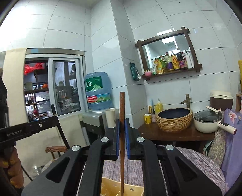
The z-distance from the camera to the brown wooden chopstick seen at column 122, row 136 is 119 mm.
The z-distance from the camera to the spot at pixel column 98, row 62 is 1132 mm.
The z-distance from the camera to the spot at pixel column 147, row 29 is 1033 mm.
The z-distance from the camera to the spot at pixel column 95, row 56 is 1155 mm.
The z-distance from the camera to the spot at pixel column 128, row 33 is 1072 mm.
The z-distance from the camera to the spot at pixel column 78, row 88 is 1063 mm.
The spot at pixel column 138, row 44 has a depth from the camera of 1132 mm.
